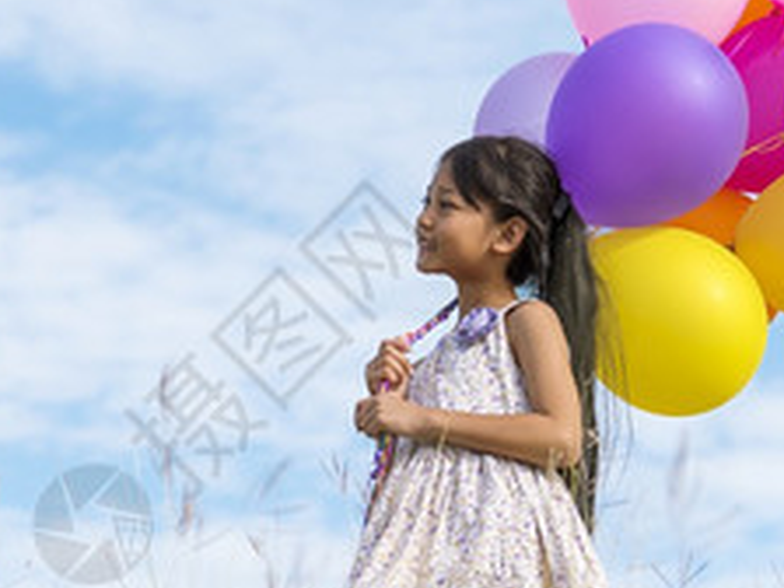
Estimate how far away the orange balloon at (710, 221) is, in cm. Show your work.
Endpoints: (669, 222), (732, 246)
Actual span ≈ 15.4 cm
Span in the image = √((732 − 669)² + (246 − 222)²) = 67 px
Focal length ≈ 1610 px
Distance = focal length × actual span / span in the image = 1610 × 15.4 / 67 = 370.1 cm
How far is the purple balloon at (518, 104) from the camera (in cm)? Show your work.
Endpoints: (564, 51), (532, 143)
Actual span ≈ 21.5 cm
Span in the image = √((564 − 532)² + (143 − 51)²) = 97 px
Distance = focal length × actual span / span in the image = 1610 × 21.5 / 97 = 356.9 cm
